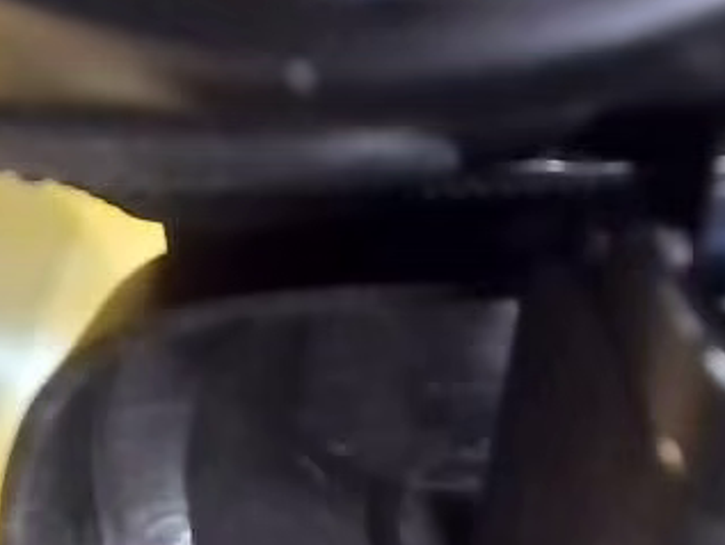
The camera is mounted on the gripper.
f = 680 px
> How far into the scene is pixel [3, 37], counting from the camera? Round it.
0.05 meters.
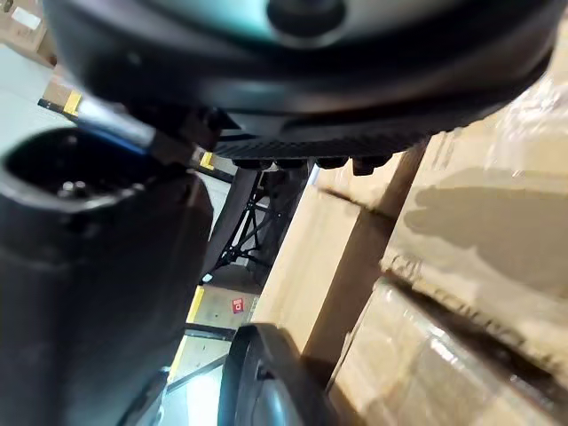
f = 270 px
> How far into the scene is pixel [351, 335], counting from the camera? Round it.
0.19 meters.
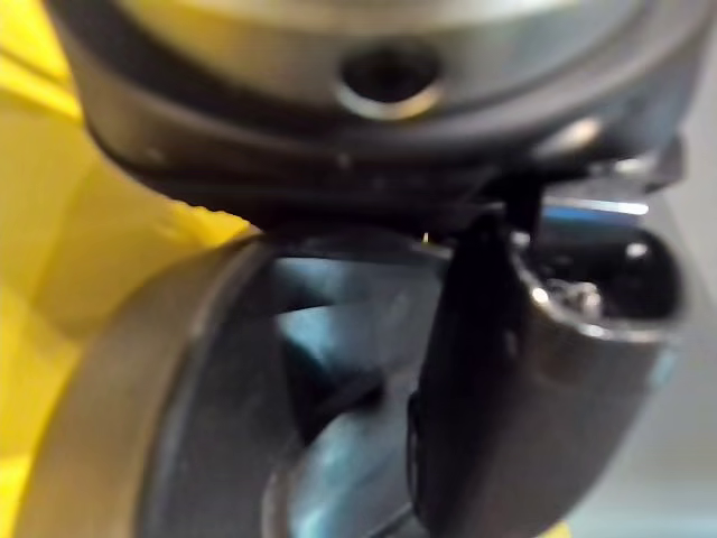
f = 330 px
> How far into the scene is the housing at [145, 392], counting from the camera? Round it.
0.05 meters.
